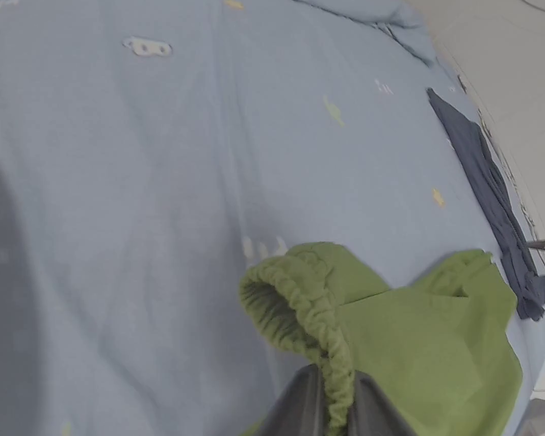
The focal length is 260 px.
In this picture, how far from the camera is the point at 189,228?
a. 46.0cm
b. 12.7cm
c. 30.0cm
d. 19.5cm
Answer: d.
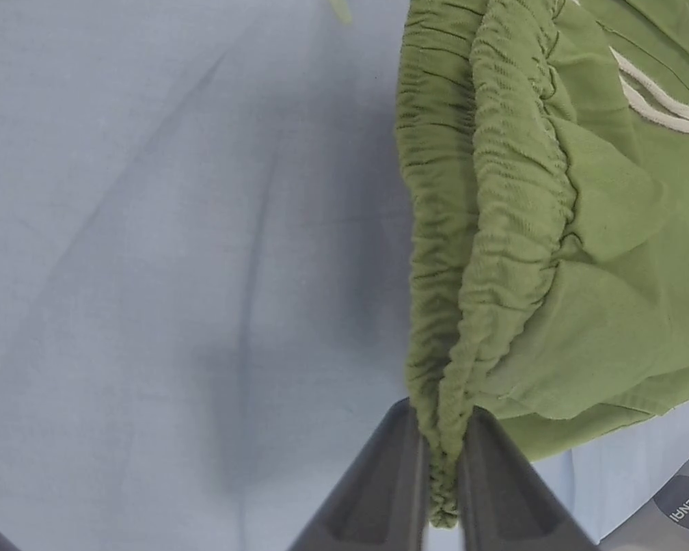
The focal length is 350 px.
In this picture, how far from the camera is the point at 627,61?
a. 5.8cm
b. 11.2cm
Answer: b.
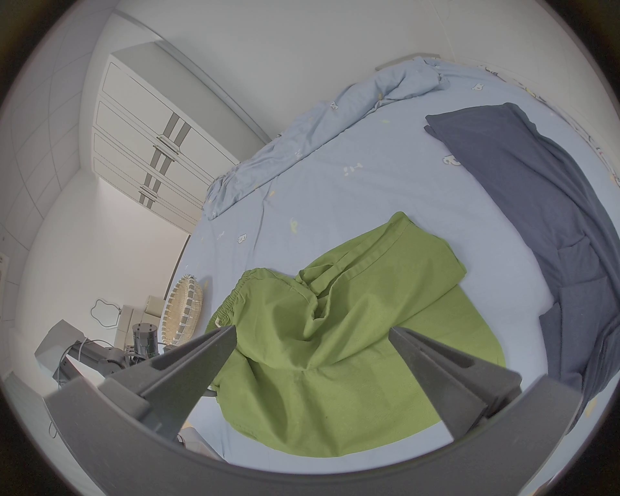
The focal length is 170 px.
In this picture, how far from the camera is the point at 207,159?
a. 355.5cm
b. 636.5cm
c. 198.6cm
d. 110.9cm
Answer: d.
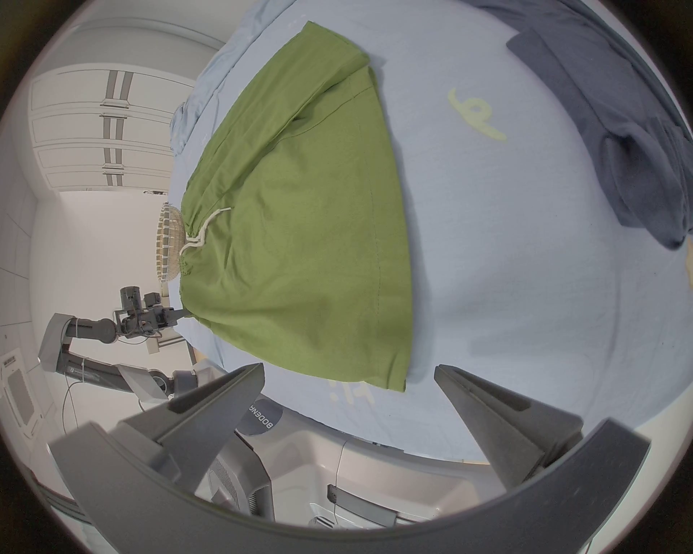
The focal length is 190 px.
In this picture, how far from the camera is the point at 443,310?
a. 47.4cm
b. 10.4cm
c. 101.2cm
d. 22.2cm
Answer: b.
